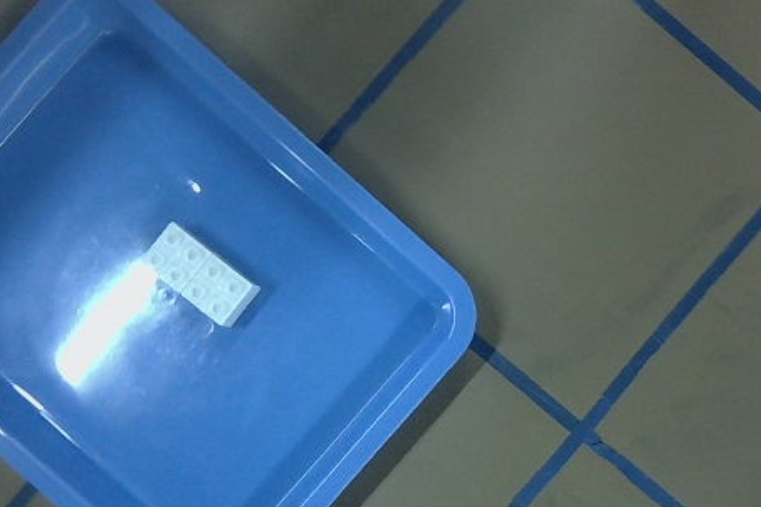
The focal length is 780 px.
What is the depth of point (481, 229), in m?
0.504
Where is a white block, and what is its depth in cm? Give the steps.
Location: (209, 282)
Edge pixels: (156, 242), (244, 310)
Size in pixels = √((244 - 156)² + (310 - 242)²) = 111 px
Physical size ≈ 6.7 cm
Depth = focal length × physical size / size in pixels = 780 × 6.7 / 111 = 47.1 cm
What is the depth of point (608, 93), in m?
0.504
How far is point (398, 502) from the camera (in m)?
0.504
